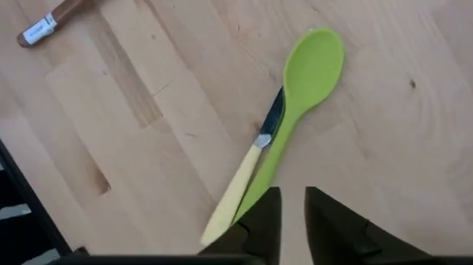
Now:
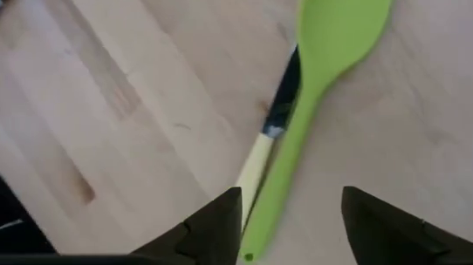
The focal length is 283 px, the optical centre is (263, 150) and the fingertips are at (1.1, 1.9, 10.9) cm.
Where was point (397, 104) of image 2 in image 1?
[344, 131]
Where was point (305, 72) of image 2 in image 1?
[287, 106]
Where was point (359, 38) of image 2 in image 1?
[321, 87]
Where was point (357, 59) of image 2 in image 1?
[320, 100]
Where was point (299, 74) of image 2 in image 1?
[283, 107]
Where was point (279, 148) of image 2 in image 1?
[265, 156]
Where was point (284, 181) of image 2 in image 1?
[267, 180]
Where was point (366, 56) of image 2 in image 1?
[325, 99]
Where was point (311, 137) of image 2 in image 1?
[288, 149]
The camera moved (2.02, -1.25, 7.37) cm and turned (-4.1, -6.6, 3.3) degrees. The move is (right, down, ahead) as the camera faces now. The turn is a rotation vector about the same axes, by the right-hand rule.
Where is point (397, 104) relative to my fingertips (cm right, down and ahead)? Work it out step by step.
Same point in image 1: (344, 131)
Lens distortion: small, but the parallax is too slight for a reliable depth
Depth by eye ≈ 15.5 cm
Right of the camera = (x - centre x) · depth / focal length = (397 - 263) · 15.5 / 283 = 7.3 cm
Down from the camera = (y - centre y) · depth / focal length = (104 - 150) · 15.5 / 283 = -2.5 cm
From the fingertips = (right, down, depth) - fingertips = (7.3, -2.5, 15.5) - (1.1, 1.9, 10.9) = (6.2, -4.4, 4.6) cm
Would closing now pinch that exact spot? no
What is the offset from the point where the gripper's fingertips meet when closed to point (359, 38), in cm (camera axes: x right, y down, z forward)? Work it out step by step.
Same point in image 1: (321, 87)
Lens distortion: small
Without the rotation = (321, 87) rotated by (4.1, 6.6, -3.3) degrees = (353, 59)
Disparity in y = 59 - 38 = 21 px
Pixels from centre = 59 - 150 = -91 px
Depth = (focal length · move down - pixels from centre · move ahead) / disparity = (283 · (-1.25) - (-91) · 7.37) / 21 = (-353.75 - (-670.67)) / 21 = 316.92 / 21 = 15.1 cm
Right of the camera = (x - centre x) · depth / focal length = (359 - 263) · 15.1 / 283 = 5.1 cm
Down from the camera = (y - centre y) · depth / focal length = (38 - 150) · 15.1 / 283 = -6.0 cm
From the fingertips = (right, down, depth) - fingertips = (5.1, -6.0, 15.1) - (1.1, 1.9, 10.9) = (4.0, -7.9, 4.2) cm
Would closing now pinch that exact spot? no
